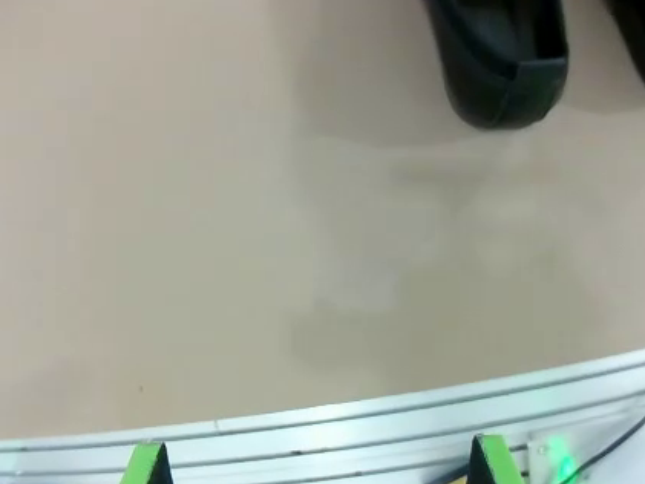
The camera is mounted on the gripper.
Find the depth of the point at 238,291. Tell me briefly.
Measured from the camera, the point at 238,291 is 0.356 m away.

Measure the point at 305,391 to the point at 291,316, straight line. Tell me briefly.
Measured in 3D, the distance from the point at 305,391 to the point at 291,316 is 0.052 m.

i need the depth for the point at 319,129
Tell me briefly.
The point at 319,129 has a depth from the camera of 0.346 m.

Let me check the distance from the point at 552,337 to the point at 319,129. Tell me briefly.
The point at 319,129 lies at a distance from the point at 552,337 of about 0.205 m.

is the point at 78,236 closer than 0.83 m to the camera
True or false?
true

